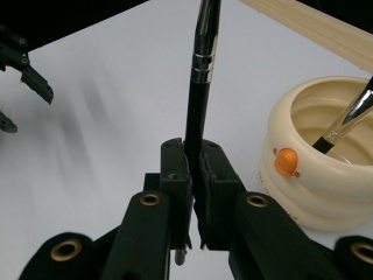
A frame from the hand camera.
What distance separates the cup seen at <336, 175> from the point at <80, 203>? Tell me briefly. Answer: Best guess: 0.247 m.
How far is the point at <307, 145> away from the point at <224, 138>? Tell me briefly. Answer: About 0.135 m apart.
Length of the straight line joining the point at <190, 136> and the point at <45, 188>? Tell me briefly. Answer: Around 0.274 m, point to point.
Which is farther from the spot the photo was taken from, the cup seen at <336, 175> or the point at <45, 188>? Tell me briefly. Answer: Probably the point at <45, 188>.
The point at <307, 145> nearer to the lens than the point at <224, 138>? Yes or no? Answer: Yes.
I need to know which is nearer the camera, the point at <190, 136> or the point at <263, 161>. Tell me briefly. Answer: The point at <190, 136> sits closer.
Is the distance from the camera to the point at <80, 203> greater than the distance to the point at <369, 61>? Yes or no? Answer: No.
